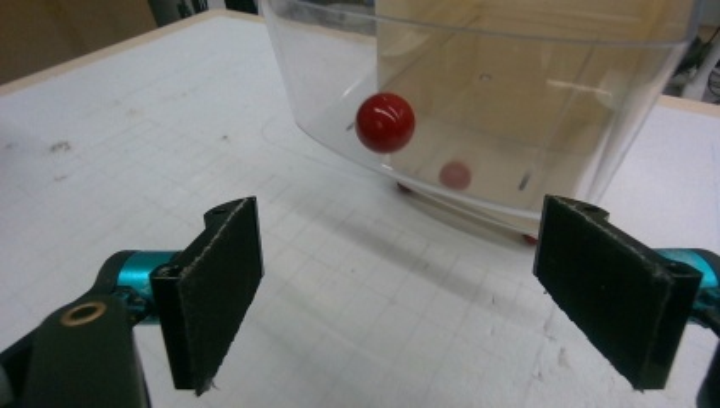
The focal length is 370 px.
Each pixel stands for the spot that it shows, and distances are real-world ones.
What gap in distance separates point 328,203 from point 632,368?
0.702 feet

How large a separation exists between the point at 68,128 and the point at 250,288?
0.395 meters

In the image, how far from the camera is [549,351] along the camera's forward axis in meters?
0.182

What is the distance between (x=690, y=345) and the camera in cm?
17.9

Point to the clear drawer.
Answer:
(510, 128)

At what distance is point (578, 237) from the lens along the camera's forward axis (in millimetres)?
84

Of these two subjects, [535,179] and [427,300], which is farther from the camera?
[427,300]

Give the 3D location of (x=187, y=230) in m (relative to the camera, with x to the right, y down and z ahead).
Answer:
(-0.119, 0.019, 0.255)

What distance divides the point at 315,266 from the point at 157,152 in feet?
0.659

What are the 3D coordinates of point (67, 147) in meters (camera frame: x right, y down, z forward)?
(-0.274, -0.053, 0.343)

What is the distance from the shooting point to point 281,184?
284 mm

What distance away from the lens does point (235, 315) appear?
83 millimetres

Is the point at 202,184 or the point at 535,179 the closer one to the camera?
the point at 535,179

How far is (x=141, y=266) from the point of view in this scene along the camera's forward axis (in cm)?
7.3

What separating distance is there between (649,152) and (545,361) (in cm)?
21.7

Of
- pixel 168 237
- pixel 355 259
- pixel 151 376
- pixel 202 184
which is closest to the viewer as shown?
pixel 151 376

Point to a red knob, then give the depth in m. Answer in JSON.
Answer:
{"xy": [384, 121], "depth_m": 0.101}

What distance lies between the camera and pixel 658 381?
0.217 ft

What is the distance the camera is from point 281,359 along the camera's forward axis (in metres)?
0.185
